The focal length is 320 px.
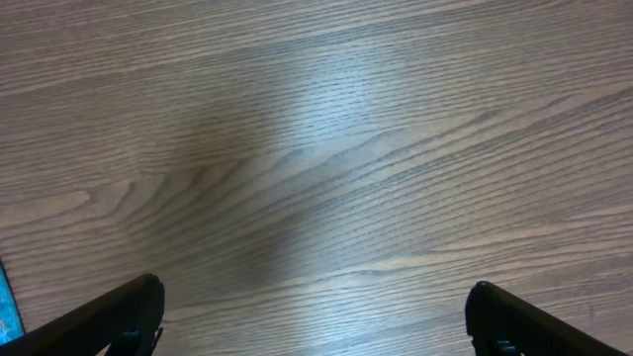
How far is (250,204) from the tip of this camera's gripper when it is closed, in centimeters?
20.3

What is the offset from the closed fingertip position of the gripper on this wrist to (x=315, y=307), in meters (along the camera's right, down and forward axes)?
(-0.002, 0.090, 0.214)

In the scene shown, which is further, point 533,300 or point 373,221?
point 533,300

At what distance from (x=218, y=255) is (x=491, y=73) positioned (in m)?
0.300

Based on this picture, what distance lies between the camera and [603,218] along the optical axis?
12.73 inches

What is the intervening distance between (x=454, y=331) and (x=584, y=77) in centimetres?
27.7

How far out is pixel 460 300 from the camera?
0.322m

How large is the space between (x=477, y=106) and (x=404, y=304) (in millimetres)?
202

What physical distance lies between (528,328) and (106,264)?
1.057 ft

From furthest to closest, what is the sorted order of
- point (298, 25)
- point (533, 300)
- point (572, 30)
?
point (533, 300), point (572, 30), point (298, 25)

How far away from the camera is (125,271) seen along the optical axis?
0.942 ft

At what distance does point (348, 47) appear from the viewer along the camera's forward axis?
0.909 ft

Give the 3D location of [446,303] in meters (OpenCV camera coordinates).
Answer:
(0.129, 0.125, 0.321)

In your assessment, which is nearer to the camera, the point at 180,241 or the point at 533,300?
the point at 180,241

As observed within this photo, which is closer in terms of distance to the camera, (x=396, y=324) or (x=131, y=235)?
(x=131, y=235)

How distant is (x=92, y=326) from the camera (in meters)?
0.066

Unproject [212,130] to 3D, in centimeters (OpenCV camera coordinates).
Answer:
(-9.1, -4.2, 27.7)

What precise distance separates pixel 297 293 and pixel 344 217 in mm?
86

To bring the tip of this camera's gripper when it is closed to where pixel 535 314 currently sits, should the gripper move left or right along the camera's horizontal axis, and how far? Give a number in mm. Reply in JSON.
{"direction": "right", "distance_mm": 49}

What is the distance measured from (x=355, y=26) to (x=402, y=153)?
11.9 cm

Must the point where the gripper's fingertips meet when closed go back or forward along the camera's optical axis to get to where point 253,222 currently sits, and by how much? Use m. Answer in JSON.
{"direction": "forward", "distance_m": 0.196}

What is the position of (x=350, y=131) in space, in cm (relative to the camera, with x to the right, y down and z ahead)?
(2.9, -4.3, 28.8)

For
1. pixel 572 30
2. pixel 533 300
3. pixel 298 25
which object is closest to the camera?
pixel 298 25

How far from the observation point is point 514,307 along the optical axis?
0.247 feet

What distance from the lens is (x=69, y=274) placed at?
28.3cm

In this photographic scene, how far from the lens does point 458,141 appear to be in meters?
0.298

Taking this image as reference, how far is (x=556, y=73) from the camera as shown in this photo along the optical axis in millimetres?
297
